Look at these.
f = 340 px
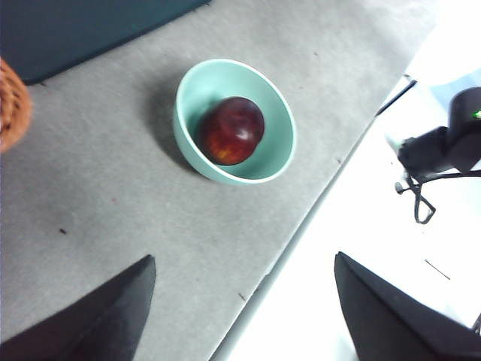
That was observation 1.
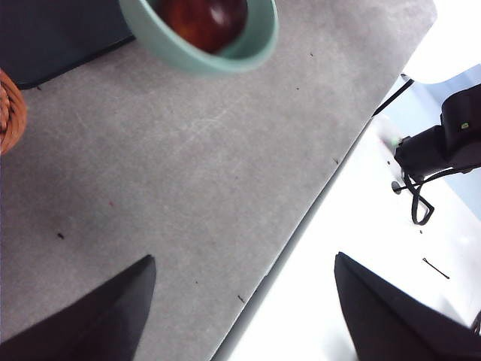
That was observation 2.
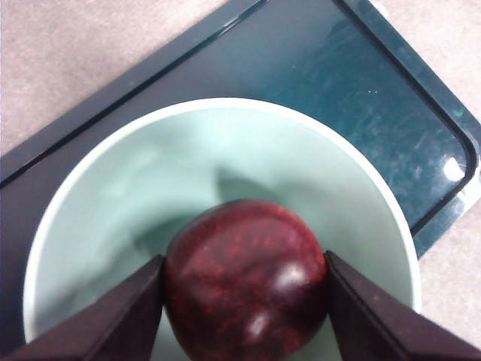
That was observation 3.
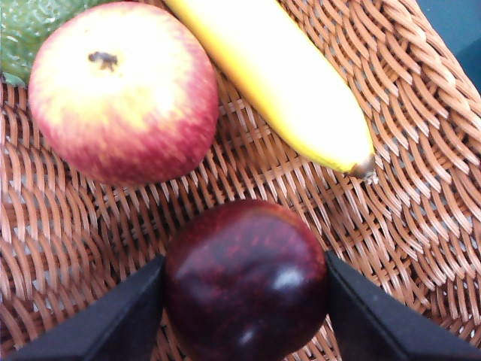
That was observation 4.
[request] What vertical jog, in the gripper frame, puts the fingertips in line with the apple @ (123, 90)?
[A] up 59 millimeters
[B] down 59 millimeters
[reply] [A]
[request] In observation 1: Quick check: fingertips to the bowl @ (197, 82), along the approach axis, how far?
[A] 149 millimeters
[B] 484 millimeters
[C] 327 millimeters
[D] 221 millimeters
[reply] [D]
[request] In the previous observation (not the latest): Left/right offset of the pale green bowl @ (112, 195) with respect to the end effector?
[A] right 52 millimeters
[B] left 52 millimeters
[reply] [B]
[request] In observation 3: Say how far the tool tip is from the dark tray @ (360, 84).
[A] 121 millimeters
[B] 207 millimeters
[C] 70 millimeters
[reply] [A]
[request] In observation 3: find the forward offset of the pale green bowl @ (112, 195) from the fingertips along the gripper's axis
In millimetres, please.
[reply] 15 millimeters
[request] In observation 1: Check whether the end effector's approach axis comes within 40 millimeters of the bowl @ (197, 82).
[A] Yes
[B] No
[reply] [B]
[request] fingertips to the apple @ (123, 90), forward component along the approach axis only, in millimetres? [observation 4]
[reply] 13 millimeters
